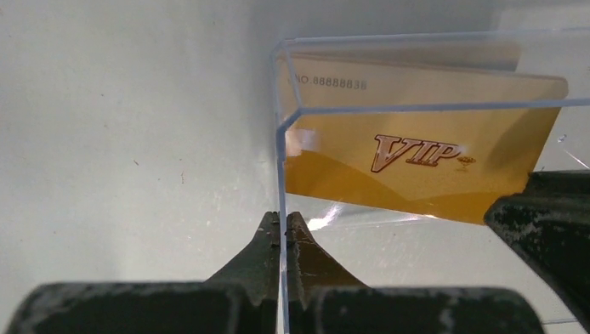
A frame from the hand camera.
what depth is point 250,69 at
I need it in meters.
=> approx. 0.133m
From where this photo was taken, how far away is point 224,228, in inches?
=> approx. 6.8in
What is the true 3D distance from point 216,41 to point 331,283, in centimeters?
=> approx. 9.0cm
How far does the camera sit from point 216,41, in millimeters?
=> approx. 126mm
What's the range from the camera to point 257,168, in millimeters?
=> approx. 157mm
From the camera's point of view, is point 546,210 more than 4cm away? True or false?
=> true
